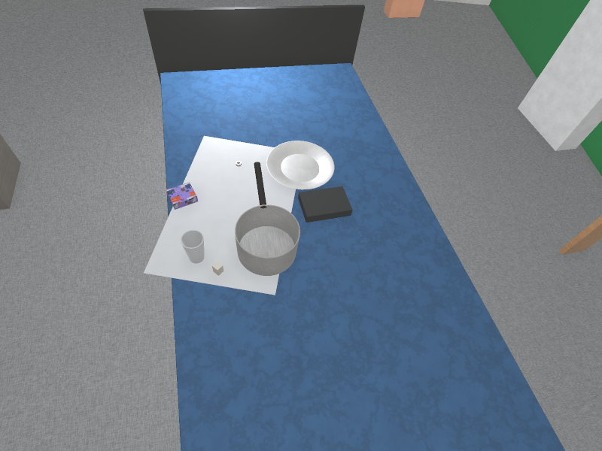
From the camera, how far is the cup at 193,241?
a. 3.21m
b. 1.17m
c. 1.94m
b
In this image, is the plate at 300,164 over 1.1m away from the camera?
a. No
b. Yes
b
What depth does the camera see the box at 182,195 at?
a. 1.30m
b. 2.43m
a
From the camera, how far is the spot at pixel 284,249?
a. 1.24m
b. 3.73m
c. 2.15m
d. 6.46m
a
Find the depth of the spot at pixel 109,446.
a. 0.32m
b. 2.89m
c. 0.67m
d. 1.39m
d
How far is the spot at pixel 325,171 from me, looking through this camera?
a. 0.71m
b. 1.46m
b
